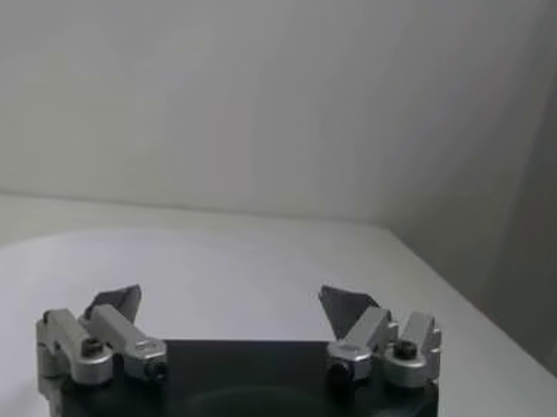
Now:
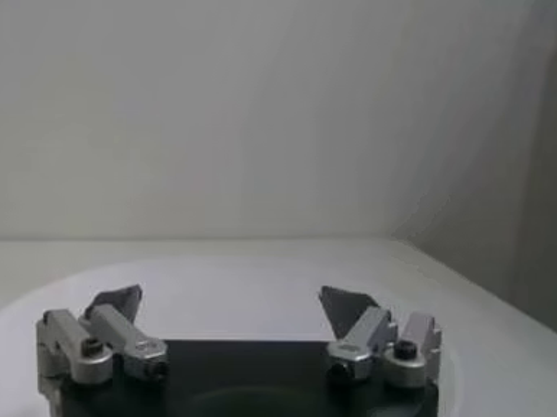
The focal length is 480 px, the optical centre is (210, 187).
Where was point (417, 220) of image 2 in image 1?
[404, 209]
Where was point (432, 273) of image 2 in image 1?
[406, 267]
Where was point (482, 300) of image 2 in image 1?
[449, 302]
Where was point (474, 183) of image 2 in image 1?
[466, 178]
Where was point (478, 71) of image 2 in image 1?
[486, 61]
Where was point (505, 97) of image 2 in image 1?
[511, 91]
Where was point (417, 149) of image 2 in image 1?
[412, 137]
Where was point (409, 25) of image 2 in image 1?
[418, 5]
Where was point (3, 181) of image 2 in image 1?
out of view
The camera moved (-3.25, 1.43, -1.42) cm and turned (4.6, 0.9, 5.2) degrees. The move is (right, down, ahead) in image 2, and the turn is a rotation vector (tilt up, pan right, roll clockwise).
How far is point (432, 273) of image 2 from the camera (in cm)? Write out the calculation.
Same point in image 1: (406, 267)
Lens distortion: small
With the camera's turn undone = (406, 267) rotated by (-4.6, -0.9, -5.2) degrees = (408, 288)
Parallax in x = 408 - 432 = -24 px
Pixels from centre = 408 - 210 = 198 px
Depth = (focal length * move right - pixels from centre * move ahead) / parallax = (480 * (-3.25) - 198 * (-1.42)) / (-24) = (-1560 - (-281.16)) / (-24) = -1278.84 / (-24) = 53.3 cm
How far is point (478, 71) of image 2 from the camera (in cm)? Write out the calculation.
Same point in image 1: (486, 61)
Lens distortion: small
With the camera's turn undone = (486, 61) rotated by (-4.6, -0.9, -5.2) degrees = (460, 79)
Parallax in x = 460 - 478 = -18 px
Pixels from centre = 460 - 210 = 250 px
Depth = (focal length * move right - pixels from centre * move ahead) / parallax = (480 * (-3.25) - 250 * (-1.42)) / (-18) = (-1560 - (-355)) / (-18) = -1205 / (-18) = 66.9 cm
